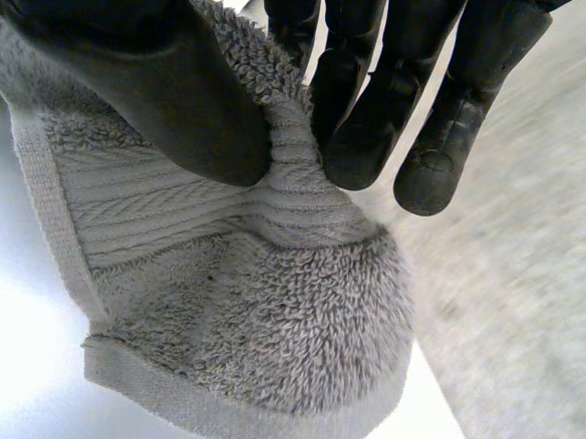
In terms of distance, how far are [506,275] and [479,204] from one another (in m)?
0.105

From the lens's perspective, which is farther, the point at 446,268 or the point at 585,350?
the point at 446,268

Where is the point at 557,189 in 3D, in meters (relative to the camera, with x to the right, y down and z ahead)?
(0.349, -0.039, 0.512)

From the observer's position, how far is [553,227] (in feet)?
1.678

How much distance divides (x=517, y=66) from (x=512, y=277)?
0.301m

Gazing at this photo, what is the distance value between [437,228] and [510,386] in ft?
0.775

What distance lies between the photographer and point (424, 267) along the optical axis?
0.611 m

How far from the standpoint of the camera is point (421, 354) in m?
0.598

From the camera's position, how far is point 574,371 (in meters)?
0.486

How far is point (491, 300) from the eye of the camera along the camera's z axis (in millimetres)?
550

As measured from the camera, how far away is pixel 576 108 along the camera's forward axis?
0.506 m

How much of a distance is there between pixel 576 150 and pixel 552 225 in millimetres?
101

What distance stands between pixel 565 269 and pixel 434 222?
180mm

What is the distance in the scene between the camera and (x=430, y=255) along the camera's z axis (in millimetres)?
607

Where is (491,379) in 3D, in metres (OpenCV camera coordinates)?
(0.274, 0.221, 0.541)

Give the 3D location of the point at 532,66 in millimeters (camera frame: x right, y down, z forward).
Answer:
(337, -215, 542)

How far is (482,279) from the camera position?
56.0 centimetres

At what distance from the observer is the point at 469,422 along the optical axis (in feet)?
1.817

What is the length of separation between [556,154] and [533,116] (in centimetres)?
6.3
